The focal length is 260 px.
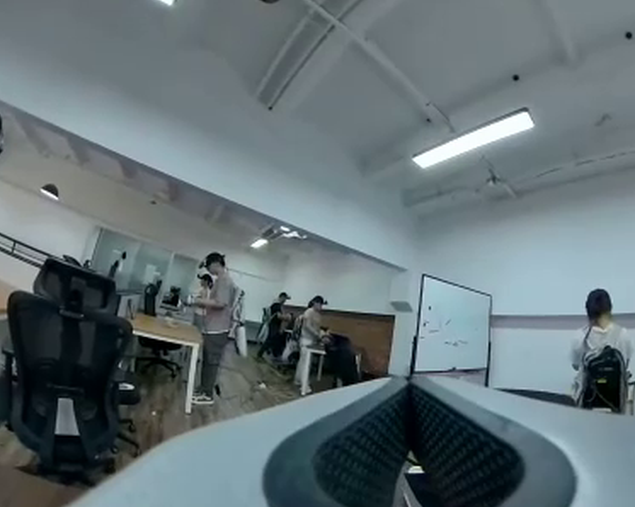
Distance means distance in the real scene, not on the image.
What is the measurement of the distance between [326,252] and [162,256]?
11.324ft

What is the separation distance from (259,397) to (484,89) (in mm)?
4362

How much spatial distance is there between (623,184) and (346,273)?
4988mm

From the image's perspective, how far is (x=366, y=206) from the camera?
138.87 inches

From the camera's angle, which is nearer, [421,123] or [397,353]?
[421,123]

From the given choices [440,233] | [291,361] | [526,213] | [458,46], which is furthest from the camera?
[291,361]

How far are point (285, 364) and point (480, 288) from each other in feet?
12.376

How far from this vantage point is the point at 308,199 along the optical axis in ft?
10.297

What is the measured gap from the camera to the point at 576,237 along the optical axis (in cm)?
179.7

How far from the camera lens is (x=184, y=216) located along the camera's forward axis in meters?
5.479

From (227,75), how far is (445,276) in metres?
3.767

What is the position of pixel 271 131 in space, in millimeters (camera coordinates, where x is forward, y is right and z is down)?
(2981, -591, -1416)

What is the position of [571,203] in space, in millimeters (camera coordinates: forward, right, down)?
(1902, 2733, -597)

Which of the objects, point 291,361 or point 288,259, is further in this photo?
point 288,259

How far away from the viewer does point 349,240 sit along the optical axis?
3343mm

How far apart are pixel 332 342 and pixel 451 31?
308.7 centimetres

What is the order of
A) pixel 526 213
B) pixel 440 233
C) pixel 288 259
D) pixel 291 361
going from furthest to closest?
1. pixel 288 259
2. pixel 291 361
3. pixel 440 233
4. pixel 526 213

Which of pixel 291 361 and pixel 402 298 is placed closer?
pixel 402 298

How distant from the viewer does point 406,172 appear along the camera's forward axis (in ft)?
11.162

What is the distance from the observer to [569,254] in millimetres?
1838

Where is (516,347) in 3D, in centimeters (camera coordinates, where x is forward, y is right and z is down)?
(216.0, 212.9, 109.1)

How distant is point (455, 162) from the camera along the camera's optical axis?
2.844 meters

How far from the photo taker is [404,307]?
371.0cm
